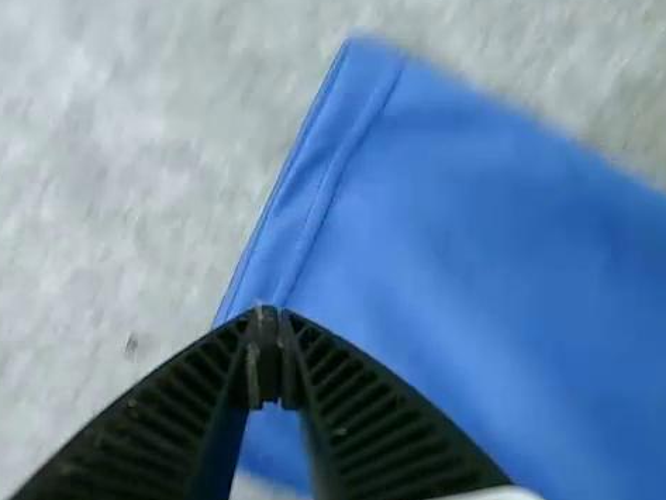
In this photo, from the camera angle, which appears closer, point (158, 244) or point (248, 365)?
point (248, 365)

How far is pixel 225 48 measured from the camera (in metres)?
0.213

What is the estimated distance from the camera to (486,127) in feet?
0.700

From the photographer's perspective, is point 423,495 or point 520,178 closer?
point 423,495

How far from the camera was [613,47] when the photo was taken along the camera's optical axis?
0.217m

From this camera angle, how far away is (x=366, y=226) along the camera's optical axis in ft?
0.731

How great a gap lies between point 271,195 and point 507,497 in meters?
0.158

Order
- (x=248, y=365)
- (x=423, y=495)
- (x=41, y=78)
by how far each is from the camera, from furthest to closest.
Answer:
1. (x=41, y=78)
2. (x=248, y=365)
3. (x=423, y=495)

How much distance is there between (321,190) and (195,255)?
0.172 feet

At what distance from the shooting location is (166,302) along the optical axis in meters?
0.234

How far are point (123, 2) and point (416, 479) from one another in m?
0.183

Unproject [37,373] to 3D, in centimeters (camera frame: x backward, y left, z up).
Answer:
(-24.3, 11.3, -4.7)

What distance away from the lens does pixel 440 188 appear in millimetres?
219

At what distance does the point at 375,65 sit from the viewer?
20.9 cm

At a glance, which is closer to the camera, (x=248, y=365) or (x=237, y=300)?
(x=248, y=365)

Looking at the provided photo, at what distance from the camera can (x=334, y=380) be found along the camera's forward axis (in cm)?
10.8

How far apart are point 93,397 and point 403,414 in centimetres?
18.3

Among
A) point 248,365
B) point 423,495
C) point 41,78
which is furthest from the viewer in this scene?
point 41,78

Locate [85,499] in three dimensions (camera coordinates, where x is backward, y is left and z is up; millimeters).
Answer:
(-83, 32, -32)

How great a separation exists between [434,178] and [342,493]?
0.482ft

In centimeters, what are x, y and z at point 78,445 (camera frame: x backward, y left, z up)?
(-9.1, 3.6, -2.8)

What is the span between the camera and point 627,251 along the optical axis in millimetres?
224

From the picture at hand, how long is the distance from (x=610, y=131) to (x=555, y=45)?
3.6 centimetres
